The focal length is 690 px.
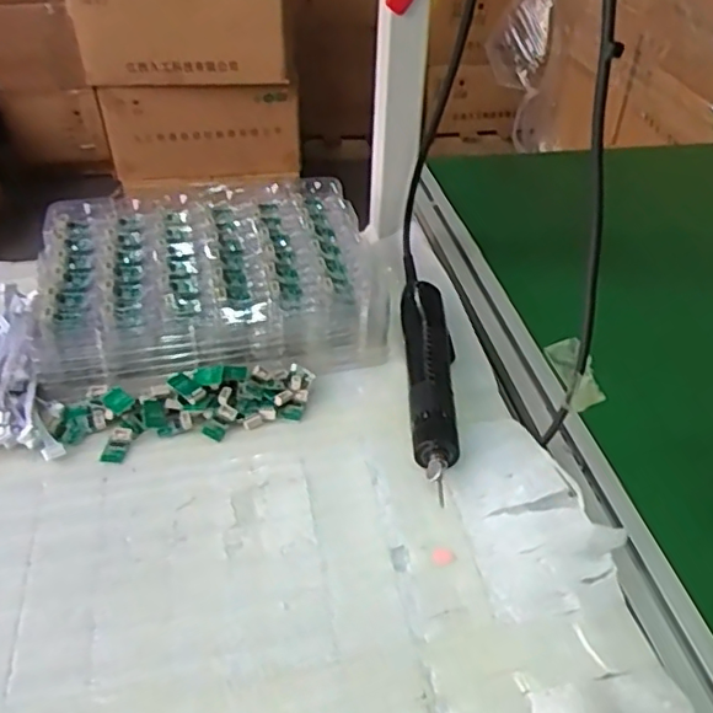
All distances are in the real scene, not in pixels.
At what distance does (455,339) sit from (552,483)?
17.9 cm

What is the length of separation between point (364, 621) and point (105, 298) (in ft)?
1.089

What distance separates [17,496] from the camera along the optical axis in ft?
1.574

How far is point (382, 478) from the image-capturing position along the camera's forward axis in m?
0.500

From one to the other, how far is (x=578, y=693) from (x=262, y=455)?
257mm

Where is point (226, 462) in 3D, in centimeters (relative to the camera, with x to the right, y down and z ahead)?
(-9.5, 7.8, 50.7)

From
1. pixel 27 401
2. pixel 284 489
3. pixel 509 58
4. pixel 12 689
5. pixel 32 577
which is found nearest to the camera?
pixel 12 689

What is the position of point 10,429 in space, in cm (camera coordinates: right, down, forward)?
(-25.6, 5.4, 51.3)

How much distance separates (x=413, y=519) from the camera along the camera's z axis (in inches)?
18.51

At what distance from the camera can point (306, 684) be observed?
38.2cm

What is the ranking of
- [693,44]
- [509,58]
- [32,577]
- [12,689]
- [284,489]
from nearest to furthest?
1. [12,689]
2. [32,577]
3. [284,489]
4. [693,44]
5. [509,58]

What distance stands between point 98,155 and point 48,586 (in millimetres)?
2549

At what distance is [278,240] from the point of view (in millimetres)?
640

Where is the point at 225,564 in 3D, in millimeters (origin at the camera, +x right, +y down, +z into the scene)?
(-83, 133, 441)

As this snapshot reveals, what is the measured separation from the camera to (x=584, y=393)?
479mm

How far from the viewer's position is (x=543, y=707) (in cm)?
37.5

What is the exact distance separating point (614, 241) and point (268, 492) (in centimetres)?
99.3

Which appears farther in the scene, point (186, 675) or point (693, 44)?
point (693, 44)

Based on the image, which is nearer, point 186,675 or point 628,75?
point 186,675

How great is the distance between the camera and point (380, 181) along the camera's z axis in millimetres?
746

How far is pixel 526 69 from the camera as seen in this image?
8.038 ft

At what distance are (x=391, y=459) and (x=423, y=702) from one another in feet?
0.574
